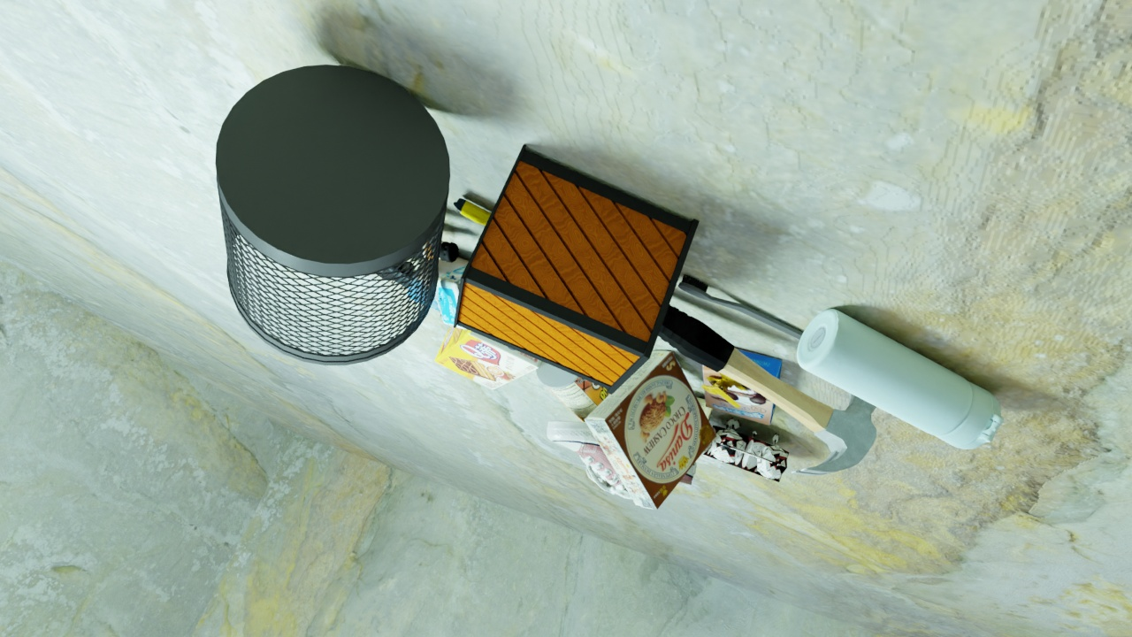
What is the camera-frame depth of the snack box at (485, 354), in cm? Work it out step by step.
Edges: (448, 330), (535, 370)
True size parallel to the image plane ~ 14.2 cm
Size in pixels = sqrt((535 - 448)**2 + (370 - 330)**2) = 96 px
Focal length ~ 810 px
Depth = focal length * true size / size in pixels = 810 * 14.2 / 96 = 119.8 cm
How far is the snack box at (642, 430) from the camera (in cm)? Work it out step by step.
Edges: (670, 351), (651, 508)
True size parallel to the image plane ~ 20.2 cm
Size in pixels = sqrt((670 - 651)**2 + (508 - 351)**2) = 158 px
Depth = focal length * true size / size in pixels = 810 * 20.2 / 158 = 103.6 cm
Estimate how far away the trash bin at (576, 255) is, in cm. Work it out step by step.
Edges: (482, 231), (667, 313)
True size parallel to the image plane ~ 19.1 cm
Size in pixels = sqrt((667 - 482)**2 + (313 - 231)**2) = 202 px
Depth = focal length * true size / size in pixels = 810 * 19.1 / 202 = 76.6 cm
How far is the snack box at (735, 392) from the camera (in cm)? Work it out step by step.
Edges: (704, 392), (774, 406)
True size parallel to the image plane ~ 8.8 cm
Size in pixels = sqrt((774 - 704)**2 + (406 - 392)**2) = 71 px
Depth = focal length * true size / size in pixels = 810 * 8.8 / 71 = 100.4 cm
